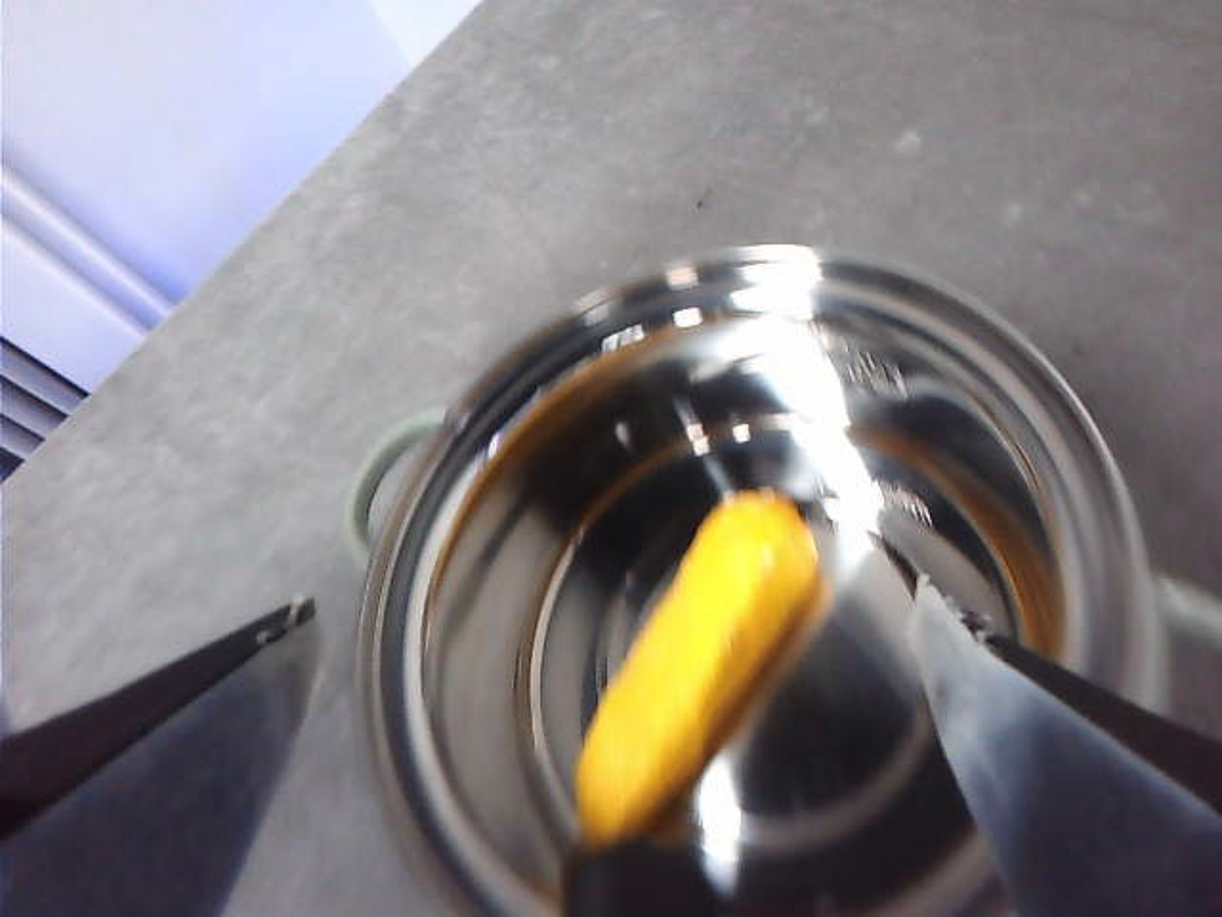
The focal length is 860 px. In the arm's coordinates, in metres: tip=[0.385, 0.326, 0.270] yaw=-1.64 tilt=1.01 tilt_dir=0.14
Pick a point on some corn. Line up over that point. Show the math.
Corn: at (703, 660)
Where the gripper would land: (804, 854)
Error right in the image ~ -0.024 m
Error up in the image ~ 0.056 m
Image right, in the arm's axes = (cos(yaw), sin(yaw)) = (cos(-1.64), sin(-1.64)) = (-0.069, -0.998)
Image up, in the arm's axes = (-sin(yaw), cos(yaw)) = (0.998, -0.069)
Move = error right * image right + error up * image up = -0.024 * (-0.069, -0.998) + 0.056 * (0.998, -0.069) = (0.058, 0.020) m
Goal = tip + move = (0.385, 0.326) + (0.058, 0.020) = (0.443, 0.346) m
Distance to move = sqrt(0.058**2 + 0.020**2) = 0.061 m
Lined up to begin with (within 0.02 m)? 0.061 >= 0.02, so no
